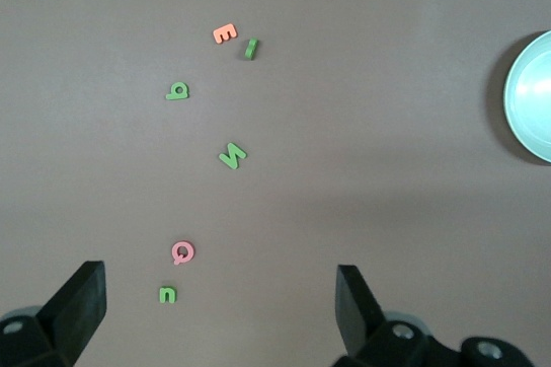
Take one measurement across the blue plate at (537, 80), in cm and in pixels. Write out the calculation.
Physical size ≈ 16.1 cm
Edge pixels: (535, 40), (535, 154)
Apparent size = 154 − 40 = 114 px
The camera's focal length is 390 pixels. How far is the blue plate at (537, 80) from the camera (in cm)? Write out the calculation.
Depth = focal length × physical size / apparent size = 390 × 16.1 / 114 = 55.1 cm
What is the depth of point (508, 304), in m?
0.588
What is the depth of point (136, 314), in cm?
61.1
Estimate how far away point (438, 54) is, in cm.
57.4
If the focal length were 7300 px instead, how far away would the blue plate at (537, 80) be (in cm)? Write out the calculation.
Depth = focal length × physical size / apparent size = 7300 × 16.1 / 114 = 1031.0 cm
